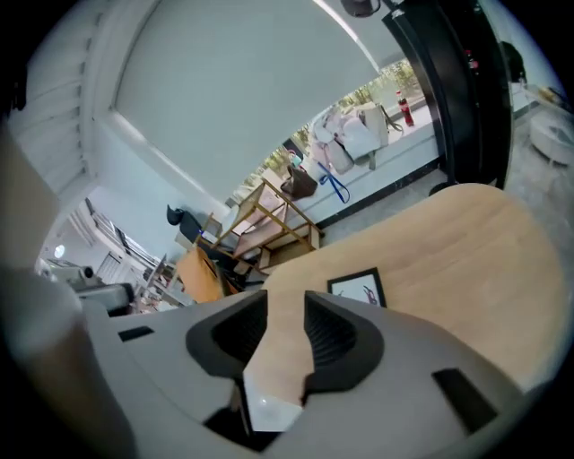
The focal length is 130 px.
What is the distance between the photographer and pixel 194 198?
1135 millimetres

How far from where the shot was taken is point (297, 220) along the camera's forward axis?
1.160 metres

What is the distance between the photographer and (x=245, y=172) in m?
1.103

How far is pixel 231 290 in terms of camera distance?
2.303 ft

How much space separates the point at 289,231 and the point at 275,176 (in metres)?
0.862

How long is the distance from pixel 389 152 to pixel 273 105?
2.698 ft

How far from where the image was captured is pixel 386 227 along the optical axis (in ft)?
1.190

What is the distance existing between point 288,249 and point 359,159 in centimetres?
96.9

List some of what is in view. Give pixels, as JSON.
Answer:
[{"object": "table", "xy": [447, 261]}]

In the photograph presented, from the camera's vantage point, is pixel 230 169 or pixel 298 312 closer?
pixel 298 312

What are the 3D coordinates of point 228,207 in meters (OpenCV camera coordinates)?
(-0.661, -0.215, 1.428)

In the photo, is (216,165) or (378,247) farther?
(216,165)

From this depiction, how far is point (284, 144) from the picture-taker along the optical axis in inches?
36.94

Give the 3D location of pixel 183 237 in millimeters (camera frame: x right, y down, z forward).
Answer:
(-1346, 133, 1496)

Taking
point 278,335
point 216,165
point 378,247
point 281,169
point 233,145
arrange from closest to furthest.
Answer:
point 378,247, point 278,335, point 233,145, point 216,165, point 281,169

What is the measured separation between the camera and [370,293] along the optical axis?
0.904 feet

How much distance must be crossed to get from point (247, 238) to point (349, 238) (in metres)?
0.904

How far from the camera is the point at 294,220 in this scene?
1168 millimetres
